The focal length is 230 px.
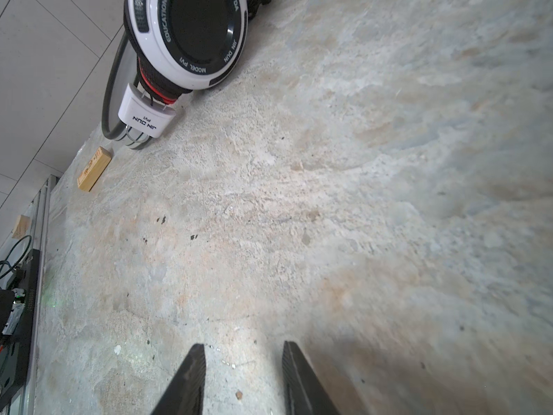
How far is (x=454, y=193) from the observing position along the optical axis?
4.25 inches

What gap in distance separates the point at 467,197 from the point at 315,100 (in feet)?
0.330

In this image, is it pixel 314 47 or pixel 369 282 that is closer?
pixel 369 282

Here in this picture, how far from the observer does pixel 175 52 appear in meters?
0.181

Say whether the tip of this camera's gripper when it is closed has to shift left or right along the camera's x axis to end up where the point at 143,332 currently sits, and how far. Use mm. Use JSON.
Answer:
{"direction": "left", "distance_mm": 83}

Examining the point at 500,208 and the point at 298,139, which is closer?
the point at 500,208

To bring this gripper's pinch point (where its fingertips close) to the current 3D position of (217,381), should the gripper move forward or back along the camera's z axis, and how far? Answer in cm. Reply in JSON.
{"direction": "forward", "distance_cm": 2.7}

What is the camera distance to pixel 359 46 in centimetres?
16.6

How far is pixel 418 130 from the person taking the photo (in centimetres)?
12.6

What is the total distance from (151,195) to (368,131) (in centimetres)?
19.5

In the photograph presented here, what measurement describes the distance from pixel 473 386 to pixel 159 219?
0.212 m

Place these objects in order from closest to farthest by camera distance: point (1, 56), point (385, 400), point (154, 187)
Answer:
point (385, 400) → point (154, 187) → point (1, 56)

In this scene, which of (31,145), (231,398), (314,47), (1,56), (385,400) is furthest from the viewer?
(31,145)

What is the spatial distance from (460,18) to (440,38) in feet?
0.038

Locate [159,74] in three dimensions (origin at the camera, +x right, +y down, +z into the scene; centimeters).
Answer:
(-10.3, -10.9, 19.8)

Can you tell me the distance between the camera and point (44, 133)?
16.21 inches

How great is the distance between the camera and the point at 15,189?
42.2 centimetres

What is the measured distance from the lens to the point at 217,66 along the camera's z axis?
0.673ft

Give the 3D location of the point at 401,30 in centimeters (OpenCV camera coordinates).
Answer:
(7.0, -9.6, 15.6)

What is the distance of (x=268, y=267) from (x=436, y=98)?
4.50 inches

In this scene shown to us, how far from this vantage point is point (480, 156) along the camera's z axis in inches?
4.32

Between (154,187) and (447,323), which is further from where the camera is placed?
(154,187)

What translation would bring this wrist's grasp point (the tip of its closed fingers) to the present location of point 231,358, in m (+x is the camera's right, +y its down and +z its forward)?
(-0.010, 0.020, 0.029)

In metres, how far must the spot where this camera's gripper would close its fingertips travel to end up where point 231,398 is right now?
0.041

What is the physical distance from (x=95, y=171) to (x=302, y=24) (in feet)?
1.012

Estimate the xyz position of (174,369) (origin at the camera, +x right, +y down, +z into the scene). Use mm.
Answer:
(-64, 94, 131)

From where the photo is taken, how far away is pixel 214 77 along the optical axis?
213 millimetres
